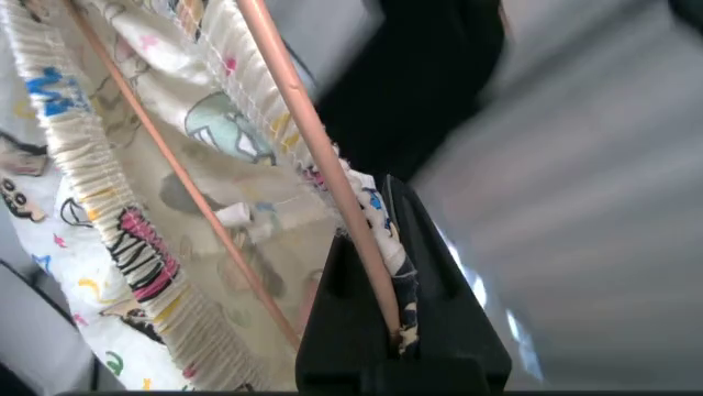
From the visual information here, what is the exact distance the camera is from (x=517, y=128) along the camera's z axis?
1163 mm

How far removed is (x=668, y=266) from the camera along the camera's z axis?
112.4 centimetres

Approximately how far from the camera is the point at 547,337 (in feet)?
5.276

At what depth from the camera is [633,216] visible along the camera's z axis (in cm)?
109.4

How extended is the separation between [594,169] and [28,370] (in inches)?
57.31

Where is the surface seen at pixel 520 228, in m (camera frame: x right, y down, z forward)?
(0.653, 0.108, 1.355)

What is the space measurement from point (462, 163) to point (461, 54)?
97.8cm

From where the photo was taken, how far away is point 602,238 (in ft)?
3.900

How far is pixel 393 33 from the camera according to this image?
0.596m

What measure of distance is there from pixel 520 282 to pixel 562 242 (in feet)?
0.952

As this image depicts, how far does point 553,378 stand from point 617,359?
1.037ft

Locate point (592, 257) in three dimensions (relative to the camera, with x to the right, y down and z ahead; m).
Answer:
(0.860, 0.204, 1.245)

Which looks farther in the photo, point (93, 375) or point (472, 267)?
point (472, 267)

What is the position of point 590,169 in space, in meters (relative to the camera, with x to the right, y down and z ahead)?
(0.754, -0.095, 1.102)

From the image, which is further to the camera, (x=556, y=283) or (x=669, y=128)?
(x=556, y=283)

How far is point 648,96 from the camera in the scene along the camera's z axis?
2.997 feet

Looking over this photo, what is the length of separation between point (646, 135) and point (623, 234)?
1.135 ft

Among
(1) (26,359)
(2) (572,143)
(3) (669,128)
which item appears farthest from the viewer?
(2) (572,143)

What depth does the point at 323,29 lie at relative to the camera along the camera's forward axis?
145.8 cm

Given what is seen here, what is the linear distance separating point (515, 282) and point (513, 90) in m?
0.818

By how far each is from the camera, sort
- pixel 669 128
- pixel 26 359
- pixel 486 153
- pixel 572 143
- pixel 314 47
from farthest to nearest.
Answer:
pixel 314 47, pixel 486 153, pixel 572 143, pixel 669 128, pixel 26 359

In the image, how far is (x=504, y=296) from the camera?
1614mm
